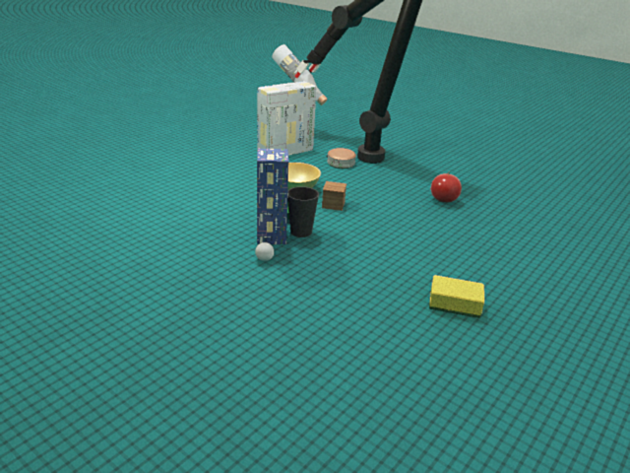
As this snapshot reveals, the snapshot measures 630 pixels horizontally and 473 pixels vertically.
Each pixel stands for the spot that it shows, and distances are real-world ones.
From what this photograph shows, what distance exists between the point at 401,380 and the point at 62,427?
0.521 m

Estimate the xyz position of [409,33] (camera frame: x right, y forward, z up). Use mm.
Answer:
(258, 1519, 549)

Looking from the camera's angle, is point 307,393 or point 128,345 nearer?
point 307,393

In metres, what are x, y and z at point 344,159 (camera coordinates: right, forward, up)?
(0.086, 1.667, 0.230)

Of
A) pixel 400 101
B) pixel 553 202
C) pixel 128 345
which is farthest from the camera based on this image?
pixel 400 101

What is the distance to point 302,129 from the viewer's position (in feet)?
5.715

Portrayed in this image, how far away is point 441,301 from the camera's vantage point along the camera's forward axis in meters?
1.082

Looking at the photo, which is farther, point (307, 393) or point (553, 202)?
point (553, 202)

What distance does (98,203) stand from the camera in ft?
4.624

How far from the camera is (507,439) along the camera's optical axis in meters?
0.830

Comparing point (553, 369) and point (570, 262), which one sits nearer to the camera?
point (553, 369)

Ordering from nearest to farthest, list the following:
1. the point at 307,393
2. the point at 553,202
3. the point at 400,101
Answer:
the point at 307,393
the point at 553,202
the point at 400,101

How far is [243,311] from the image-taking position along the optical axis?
1.061 m

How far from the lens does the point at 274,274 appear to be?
117.5cm

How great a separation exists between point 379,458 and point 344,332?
27.4cm

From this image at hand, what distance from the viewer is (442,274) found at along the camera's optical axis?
1209 millimetres

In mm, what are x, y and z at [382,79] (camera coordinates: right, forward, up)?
(193, 1605, 450)

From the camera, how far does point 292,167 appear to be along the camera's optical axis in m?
1.580

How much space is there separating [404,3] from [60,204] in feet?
3.360

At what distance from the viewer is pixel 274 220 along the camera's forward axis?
125.0cm

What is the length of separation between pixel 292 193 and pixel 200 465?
0.693 metres

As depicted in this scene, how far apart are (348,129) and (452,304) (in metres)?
1.058

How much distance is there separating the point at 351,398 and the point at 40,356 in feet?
1.704
